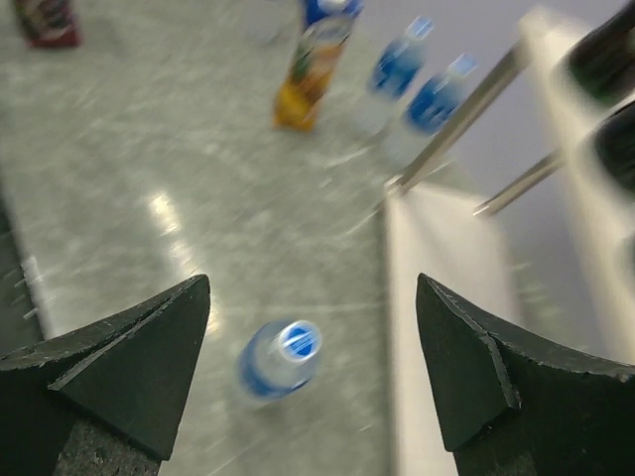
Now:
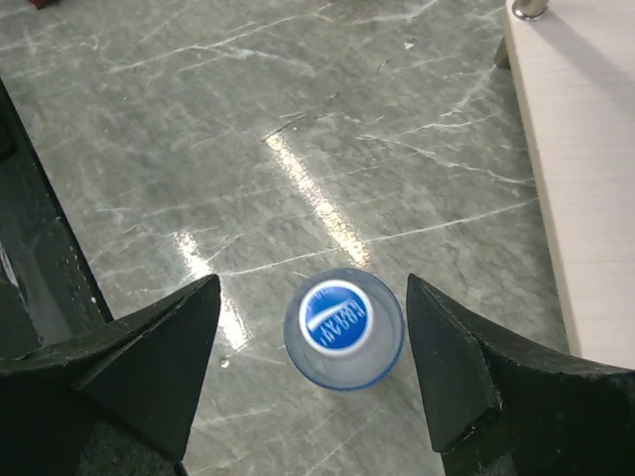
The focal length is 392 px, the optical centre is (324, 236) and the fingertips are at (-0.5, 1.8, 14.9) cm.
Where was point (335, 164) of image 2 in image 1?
[262, 250]
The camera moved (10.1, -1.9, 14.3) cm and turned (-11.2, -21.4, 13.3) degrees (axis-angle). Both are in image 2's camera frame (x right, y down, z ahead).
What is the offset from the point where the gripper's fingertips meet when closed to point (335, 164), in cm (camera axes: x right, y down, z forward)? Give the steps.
Match in image 1: (262, 250)
Lens distortion: small
Without the rotation = (262, 250) rotated by (11.2, 21.4, -13.3) degrees = (405, 169)
Shift in x = 405 − 335 = 70 px
Pixels from centre = 405 − 324 = 81 px
Depth = (focal length × move right − pixels from centre × move ahead) / shift = (392 × 10.1 − 81 × 14.3) / 70 = (3959.2 − 1158.3) / 70 = 2800.9 / 70 = 40.0 cm
Right of the camera = (x − centre x) × depth / focal length = (335 − 324) × 40.0 / 392 = 1.1 cm
Down from the camera = (y − centre y) × depth / focal length = (164 − 236) × 40.0 / 392 = -7.3 cm
Offset = (right, down, depth) − fingertips = (1.1, -7.3, 40.0) − (-0.5, 1.8, 14.9) = (1.6, -9.1, 25.1) cm
Between the fingers? no
